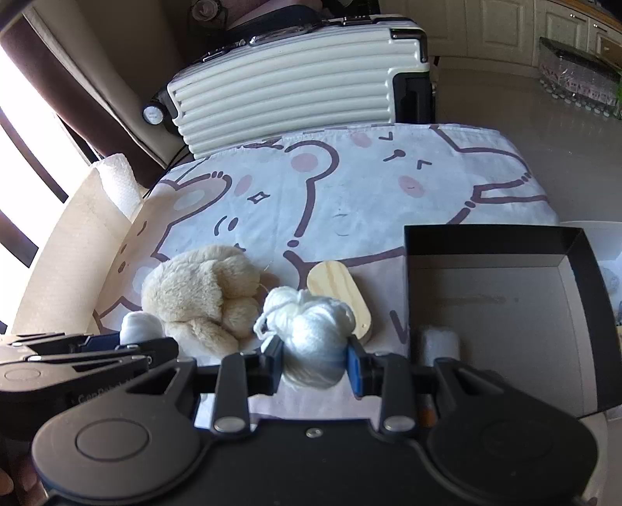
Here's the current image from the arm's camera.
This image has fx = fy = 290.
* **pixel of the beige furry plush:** (x=198, y=296)
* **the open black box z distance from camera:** 24.9 cm
